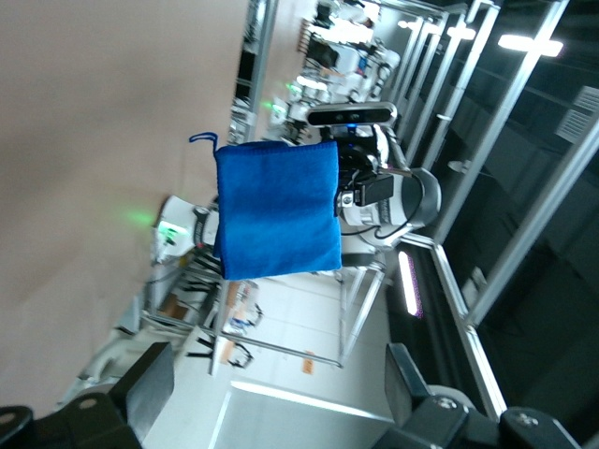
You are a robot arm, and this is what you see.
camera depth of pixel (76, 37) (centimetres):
59.6
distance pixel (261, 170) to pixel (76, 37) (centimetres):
52.5
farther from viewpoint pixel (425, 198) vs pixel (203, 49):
pixel (203, 49)
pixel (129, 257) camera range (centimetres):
101.0
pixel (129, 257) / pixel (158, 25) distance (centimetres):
60.0
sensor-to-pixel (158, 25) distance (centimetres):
84.2
